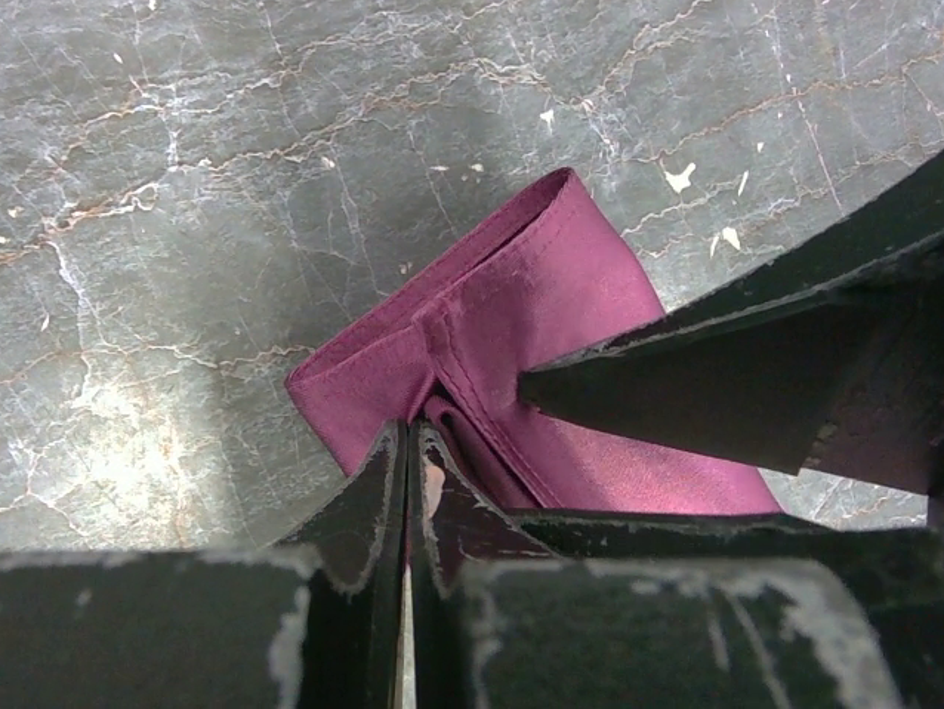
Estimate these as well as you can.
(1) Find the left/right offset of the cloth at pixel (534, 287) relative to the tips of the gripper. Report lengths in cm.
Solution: 3.1 cm right
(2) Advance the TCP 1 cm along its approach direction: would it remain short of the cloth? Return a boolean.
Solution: True
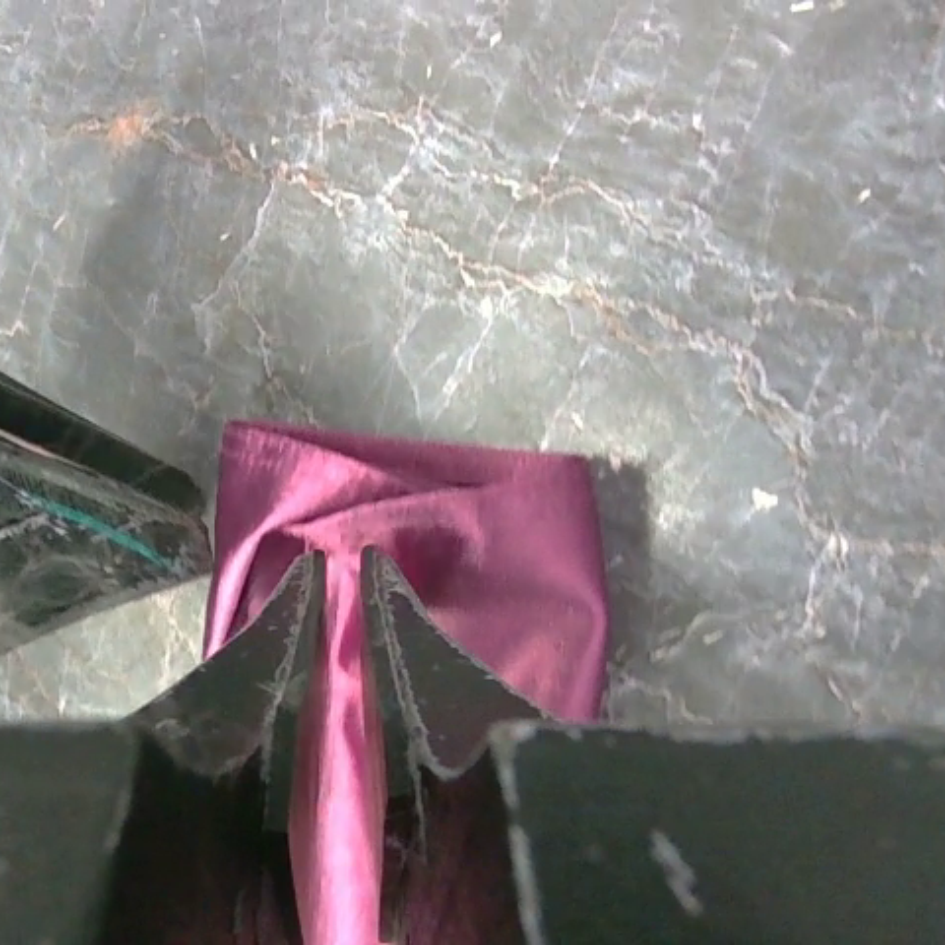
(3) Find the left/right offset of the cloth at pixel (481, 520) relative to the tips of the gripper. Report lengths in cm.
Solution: 2.6 cm right
